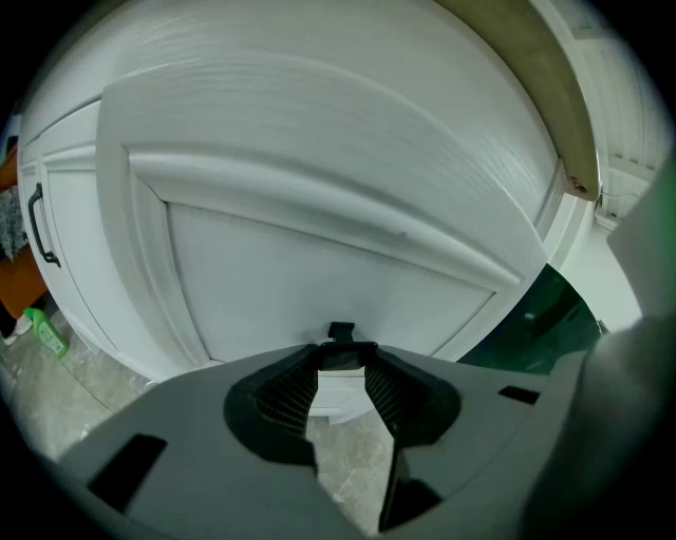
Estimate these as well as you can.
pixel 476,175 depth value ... 2.0 inches
